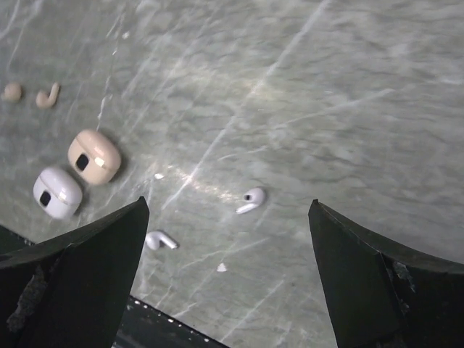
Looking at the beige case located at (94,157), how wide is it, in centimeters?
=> 5cm
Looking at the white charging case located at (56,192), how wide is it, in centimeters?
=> 5cm
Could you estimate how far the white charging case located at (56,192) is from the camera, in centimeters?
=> 29cm
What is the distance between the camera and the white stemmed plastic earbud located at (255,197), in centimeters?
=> 24cm
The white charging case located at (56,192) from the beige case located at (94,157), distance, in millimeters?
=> 62mm
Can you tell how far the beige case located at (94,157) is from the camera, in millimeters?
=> 273mm
